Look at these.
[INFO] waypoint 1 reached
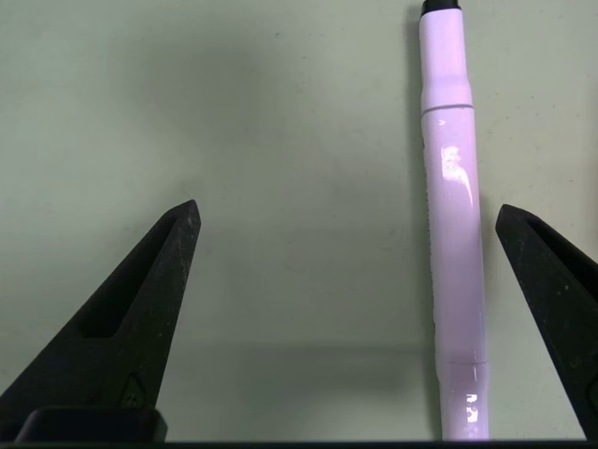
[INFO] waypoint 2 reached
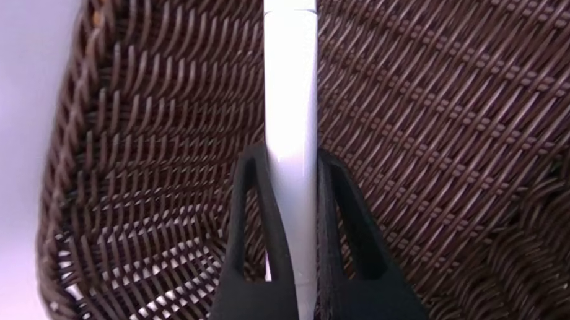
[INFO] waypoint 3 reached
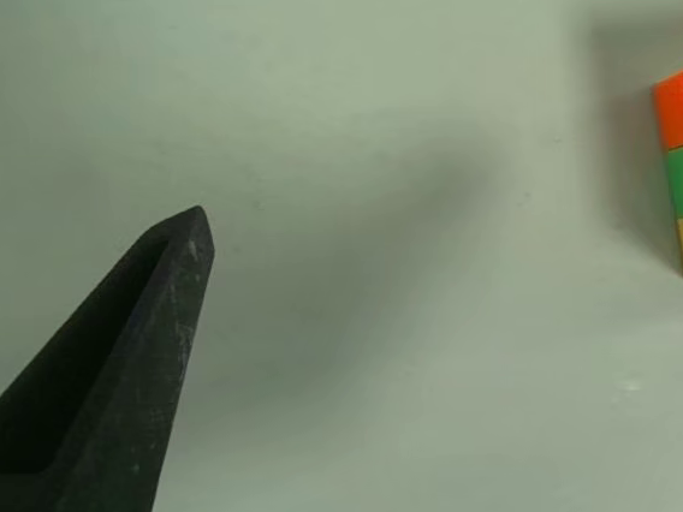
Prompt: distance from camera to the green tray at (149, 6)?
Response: The green tray at (149, 6) sits about 19.9 cm away.

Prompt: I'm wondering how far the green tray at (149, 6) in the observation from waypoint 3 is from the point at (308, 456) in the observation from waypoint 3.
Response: Estimated: 11.9 cm.

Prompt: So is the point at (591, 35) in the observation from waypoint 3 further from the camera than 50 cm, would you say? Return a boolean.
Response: false

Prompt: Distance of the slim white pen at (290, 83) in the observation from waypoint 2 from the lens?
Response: Somewhere near 15.8 cm.

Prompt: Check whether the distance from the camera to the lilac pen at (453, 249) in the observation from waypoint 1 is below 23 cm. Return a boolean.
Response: true

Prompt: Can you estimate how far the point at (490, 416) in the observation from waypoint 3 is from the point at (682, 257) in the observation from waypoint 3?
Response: I'd say 6.8 cm.

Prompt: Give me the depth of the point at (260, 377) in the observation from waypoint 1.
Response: Close to 14.6 cm.

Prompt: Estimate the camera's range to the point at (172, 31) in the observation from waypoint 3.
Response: Close to 19.9 cm.

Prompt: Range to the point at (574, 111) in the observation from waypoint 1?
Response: Around 13.3 cm.

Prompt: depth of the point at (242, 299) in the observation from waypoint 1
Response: Its depth is about 14.7 cm.

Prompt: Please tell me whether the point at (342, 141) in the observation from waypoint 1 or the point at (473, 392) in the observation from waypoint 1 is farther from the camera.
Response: The more distant is the point at (342, 141) in the observation from waypoint 1.

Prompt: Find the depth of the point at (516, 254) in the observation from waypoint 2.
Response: 15.7 cm or so.

